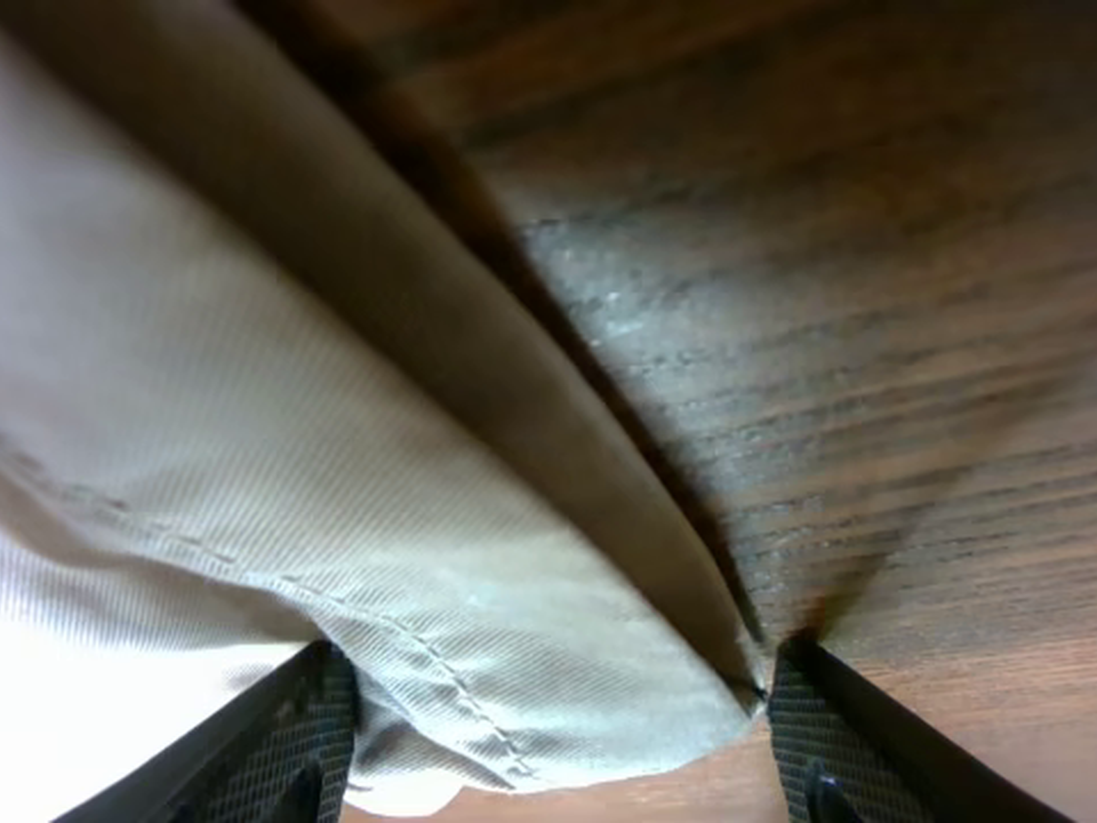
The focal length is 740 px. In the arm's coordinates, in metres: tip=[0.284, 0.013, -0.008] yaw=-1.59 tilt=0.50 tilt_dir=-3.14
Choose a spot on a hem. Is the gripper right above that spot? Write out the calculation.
Hem: at (522, 570)
Going straight down, the gripper lands at: (560, 680)
Offset right in the image ≈ -0.004 m
Offset up in the image ≈ 0.032 m
Image right, in the arm's axes = (cos(yaw), sin(yaw)) = (cos(-1.59), sin(-1.59)) = (-0.019, -1.000)
Image up, in the arm's axes = (-sin(yaw), cos(yaw)) = (1.000, -0.019)
Move = offset right * image right + offset up * image up = -0.004 * (-0.019, -1.000) + 0.032 * (1.000, -0.019) = (0.032, 0.003) m
New position = tip + move = (0.284, 0.013) + (0.032, 0.003) = (0.316, 0.016) m
Length of the move = sqrt(0.032^2 + 0.003^2) = 0.032 m
Lined up (within 0.02 m)? 0.032 >= 0.02, so no
